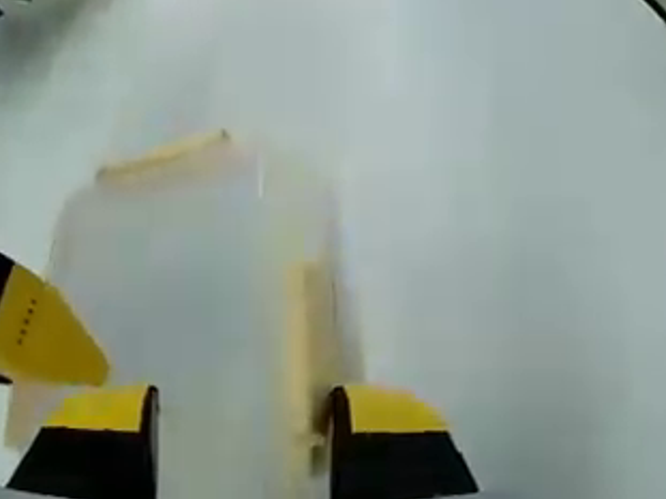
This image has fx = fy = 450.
Any idea how far the spot at pixel x=253, y=138 is from the white table @ x=510, y=185? Write 'NOT_FOUND' for anything that's not in the picture.
~14.6 centimetres

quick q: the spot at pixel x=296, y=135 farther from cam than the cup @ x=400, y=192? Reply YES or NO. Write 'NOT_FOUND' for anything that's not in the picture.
NOT_FOUND

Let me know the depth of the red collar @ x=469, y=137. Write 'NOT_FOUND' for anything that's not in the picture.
NOT_FOUND

